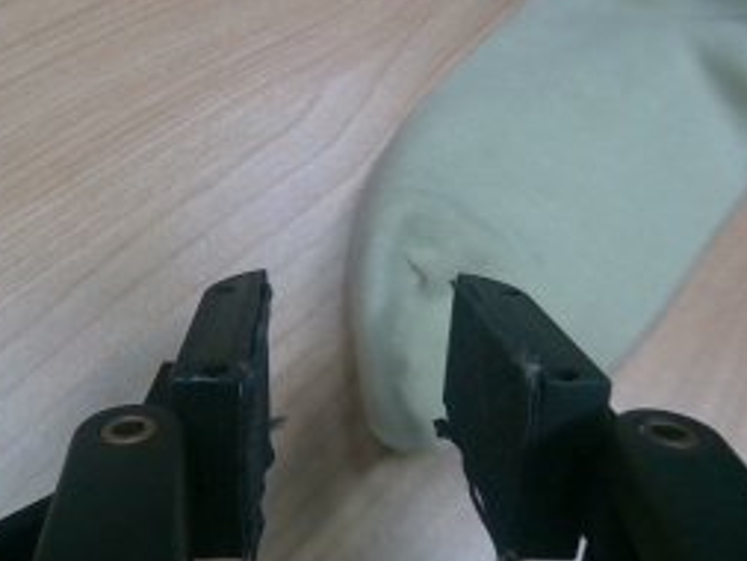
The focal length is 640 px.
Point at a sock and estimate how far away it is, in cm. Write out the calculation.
Location: (577, 155)
Edge pixels: (458, 66), (680, 278)
Size in the image = √((680 - 458)² + (278 - 66)²) = 307 px
Actual size ≈ 7.7 cm
Distance = focal length · actual size / size in the image = 640 · 7.7 / 307 = 16.1 cm
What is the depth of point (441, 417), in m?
0.13
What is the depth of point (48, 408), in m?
0.12
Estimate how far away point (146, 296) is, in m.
0.14
